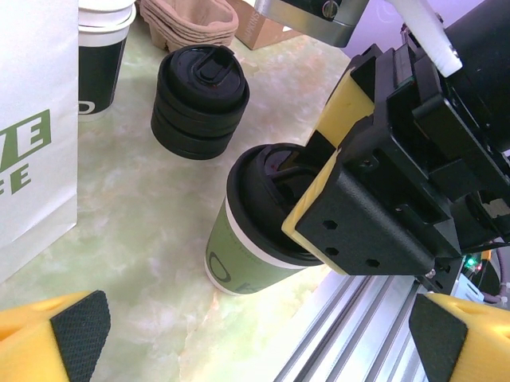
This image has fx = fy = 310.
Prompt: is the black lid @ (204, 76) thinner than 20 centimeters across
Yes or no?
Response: Yes.

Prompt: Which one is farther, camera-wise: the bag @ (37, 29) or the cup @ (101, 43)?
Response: Farther: the cup

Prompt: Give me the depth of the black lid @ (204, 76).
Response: Looks like 286 millimeters.

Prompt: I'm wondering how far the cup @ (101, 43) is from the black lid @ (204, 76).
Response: Looks like 86 millimeters.

